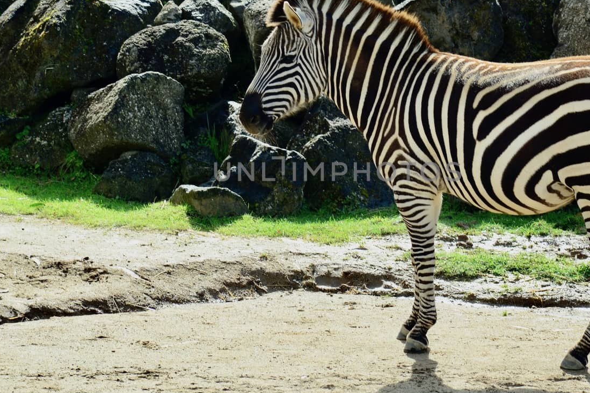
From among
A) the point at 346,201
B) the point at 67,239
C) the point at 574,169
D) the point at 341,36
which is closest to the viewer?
the point at 574,169

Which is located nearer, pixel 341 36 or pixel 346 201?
pixel 341 36

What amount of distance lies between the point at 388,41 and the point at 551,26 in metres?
6.09

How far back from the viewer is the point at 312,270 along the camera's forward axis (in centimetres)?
835

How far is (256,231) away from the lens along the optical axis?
9439 mm

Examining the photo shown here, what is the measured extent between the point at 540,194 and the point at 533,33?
679cm

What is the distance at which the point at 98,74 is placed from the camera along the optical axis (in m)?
12.0

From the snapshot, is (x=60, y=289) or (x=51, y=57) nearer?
(x=60, y=289)

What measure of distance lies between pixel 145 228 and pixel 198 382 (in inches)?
163

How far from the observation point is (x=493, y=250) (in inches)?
351

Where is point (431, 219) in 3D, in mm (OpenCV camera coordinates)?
(1110, 183, 6364)

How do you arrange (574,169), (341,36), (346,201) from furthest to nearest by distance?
(346,201) → (341,36) → (574,169)

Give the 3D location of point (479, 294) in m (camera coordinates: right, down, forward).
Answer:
(1.85, 0.99, 7.87)

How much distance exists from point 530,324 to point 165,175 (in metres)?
5.65

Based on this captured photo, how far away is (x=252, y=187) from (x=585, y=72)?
561 cm

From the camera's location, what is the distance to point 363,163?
35.5 feet

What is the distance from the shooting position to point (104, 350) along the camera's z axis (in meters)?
6.13

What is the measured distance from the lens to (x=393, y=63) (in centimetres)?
660

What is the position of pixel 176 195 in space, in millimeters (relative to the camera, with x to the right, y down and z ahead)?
(-1513, -9, 10238)

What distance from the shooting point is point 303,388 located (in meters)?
5.43

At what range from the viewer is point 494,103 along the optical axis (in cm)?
585

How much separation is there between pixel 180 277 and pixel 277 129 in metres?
4.06

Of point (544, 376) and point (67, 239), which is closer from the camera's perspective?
point (544, 376)
